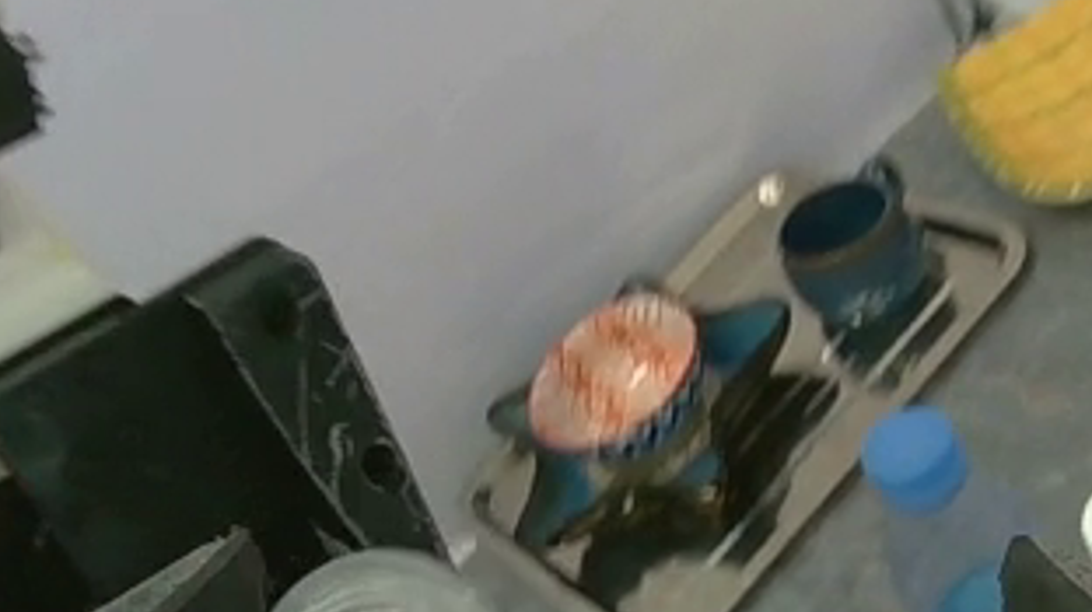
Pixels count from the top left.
If a robot cleared objects in order of distance from the camera, nearest first, would the blue cap at (911, 449) be cleared before the dark blue cup?
=> yes
If you cut the picture in two and binned the half with the dark blue cup, which half, left or right, did you bin?
=> right
Pushing the dark blue cup from its left side in the image, would it travel toward the middle or the edge of the photo?
=> the edge
If a hand at the photo's centre retreats from the blue cap at (911, 449), does it go left or right?
=> left
If someone wrote a plus sign in front of their answer for the length of the blue cap at (911, 449) minus the length of the dark blue cup, did they err?
=> yes
If they were matching objects, which would take up fewer pixels in this wrist-camera shot, the dark blue cup or the blue cap at (911, 449)?
=> the dark blue cup
